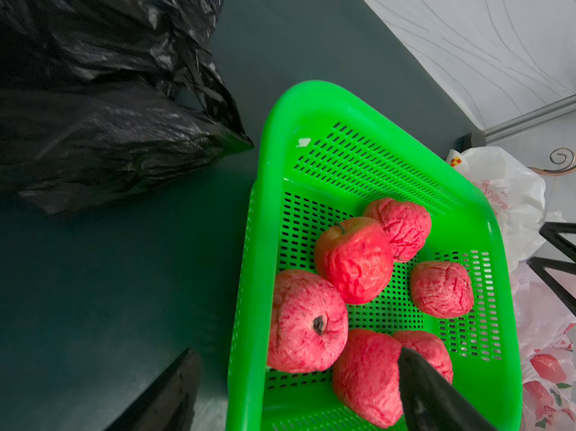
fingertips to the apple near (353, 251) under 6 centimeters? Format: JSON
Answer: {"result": false}
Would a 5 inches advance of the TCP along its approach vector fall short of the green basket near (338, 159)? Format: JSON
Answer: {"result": true}
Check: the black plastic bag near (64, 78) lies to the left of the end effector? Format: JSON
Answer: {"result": true}
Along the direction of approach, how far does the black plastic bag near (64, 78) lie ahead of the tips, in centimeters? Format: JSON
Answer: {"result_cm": 9.2}
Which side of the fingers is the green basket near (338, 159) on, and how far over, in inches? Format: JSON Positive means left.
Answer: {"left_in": -1.4}
